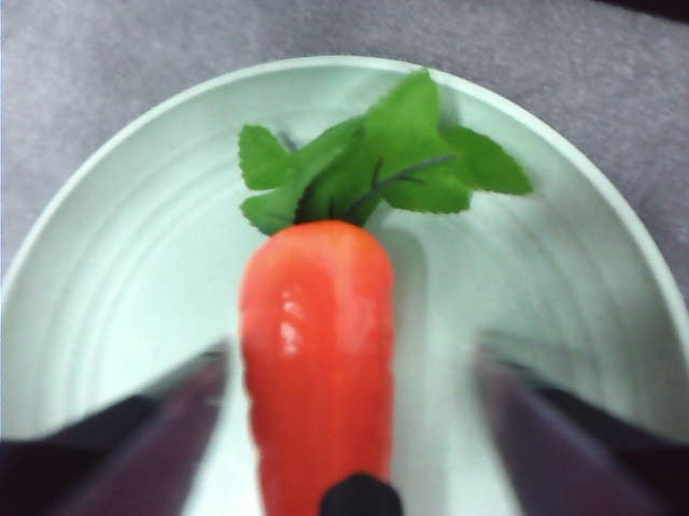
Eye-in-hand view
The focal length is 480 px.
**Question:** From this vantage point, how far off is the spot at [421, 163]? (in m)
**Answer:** Around 0.132 m.

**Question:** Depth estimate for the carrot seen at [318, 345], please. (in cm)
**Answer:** Around 11.4 cm.

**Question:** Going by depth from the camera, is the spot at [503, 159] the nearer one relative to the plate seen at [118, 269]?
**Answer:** Yes.

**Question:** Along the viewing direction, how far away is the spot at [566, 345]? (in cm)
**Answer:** Around 13.6 cm.

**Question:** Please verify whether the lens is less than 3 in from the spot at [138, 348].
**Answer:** No.

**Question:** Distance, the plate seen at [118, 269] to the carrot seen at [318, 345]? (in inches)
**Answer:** Around 3.7 in.

